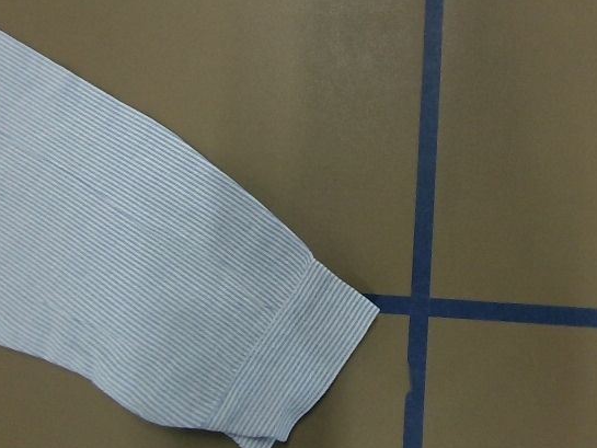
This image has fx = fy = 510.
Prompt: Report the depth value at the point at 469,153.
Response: 11 in

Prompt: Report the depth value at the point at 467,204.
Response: 11 in

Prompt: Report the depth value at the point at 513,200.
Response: 11 in

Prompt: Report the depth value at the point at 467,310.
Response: 10 in

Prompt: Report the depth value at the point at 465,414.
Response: 10 in

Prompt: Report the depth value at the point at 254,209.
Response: 11 in

